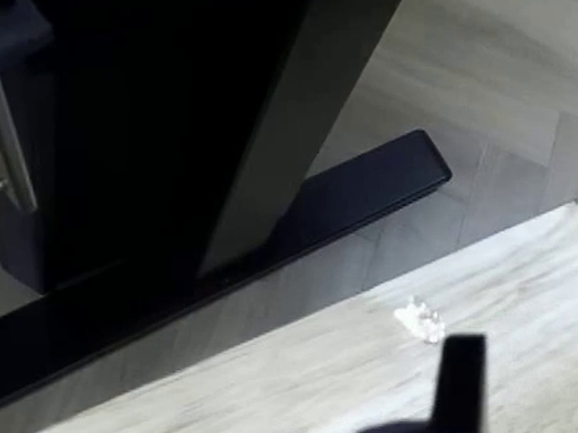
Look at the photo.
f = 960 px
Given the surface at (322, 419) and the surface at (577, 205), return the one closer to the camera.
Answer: surface at (322, 419)
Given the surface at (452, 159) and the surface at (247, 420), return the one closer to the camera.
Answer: surface at (247, 420)
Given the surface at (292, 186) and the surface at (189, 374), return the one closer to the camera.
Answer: surface at (189, 374)
